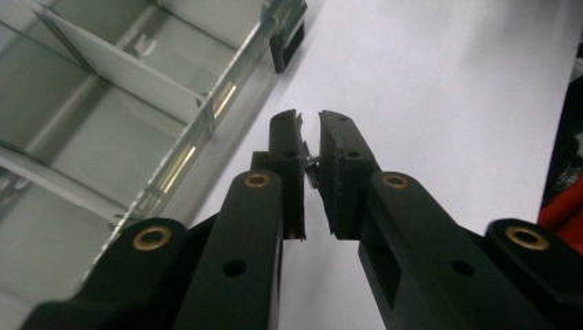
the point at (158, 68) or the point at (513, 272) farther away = the point at (158, 68)
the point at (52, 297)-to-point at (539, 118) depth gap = 6.9 centimeters
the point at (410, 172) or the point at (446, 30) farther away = the point at (446, 30)
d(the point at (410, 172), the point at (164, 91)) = 12.6 centimeters
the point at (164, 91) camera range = 11.7 centimeters
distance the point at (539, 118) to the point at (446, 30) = 8.1 centimeters
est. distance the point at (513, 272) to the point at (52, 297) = 15.4 centimeters
